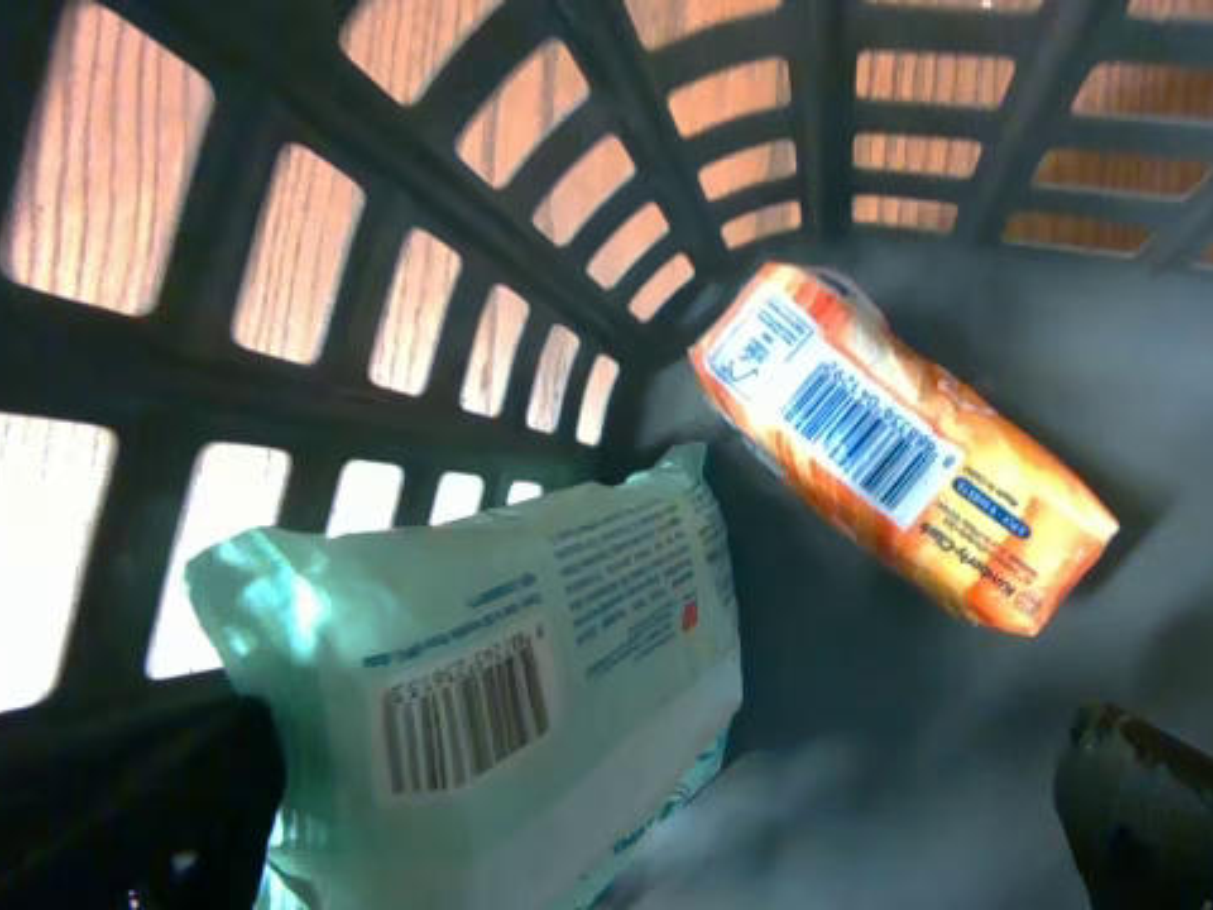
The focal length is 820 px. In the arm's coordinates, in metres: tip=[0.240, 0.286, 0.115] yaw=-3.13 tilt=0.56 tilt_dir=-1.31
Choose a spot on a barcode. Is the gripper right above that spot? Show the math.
Barcode: at (466, 716)
Going straight down, the gripper lands at: (722, 636)
Gap right in the picture ≈ -0.024 m
Gap up in the picture ≈ 0.002 m
Picture right, in the arm's axes = (cos(yaw), sin(yaw)) = (cos(-3.13), sin(-3.13)) = (-1.000, -0.012)
Picture up, in the arm's axes = (-sin(yaw), cos(yaw)) = (0.012, -1.000)
Move = gap right · picture right + gap up · picture up = -0.024 · (-1.000, -0.012) + 0.002 · (0.012, -1.000) = (0.024, -0.002) m
Target = tip + move = (0.240, 0.286) + (0.024, -0.002) = (0.264, 0.284) m
Length of the move = √(0.024² + (-0.002)²) = 0.024 m
Lined up (within 0.02 m)? 0.024 ≥ 0.02, so no
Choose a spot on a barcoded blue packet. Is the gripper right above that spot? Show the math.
Barcoded blue packet: at (488, 658)
Going straight down, the gripper lands at: (722, 636)
Gap right in the picture ≈ -0.023 m
Gap up in the picture ≈ 0.008 m (measured parallel to the ground, though from here the point appears below the landing spot)
Picture right, in the arm's axes = (cos(yaw), sin(yaw)) = (cos(-3.13), sin(-3.13)) = (-1.000, -0.012)
Picture up, in the arm's axes = (-sin(yaw), cos(yaw)) = (0.012, -1.000)
Move = gap right · picture right + gap up · picture up = -0.023 · (-1.000, -0.012) + 0.008 · (0.012, -1.000) = (0.023, -0.008) m
Target = tip + move = (0.240, 0.286) + (0.023, -0.008) = (0.263, 0.278) m
Length of the move = √(0.023² + (-0.008)²) = 0.024 m
Lined up (within 0.02 m)? 0.024 ≥ 0.02, so no
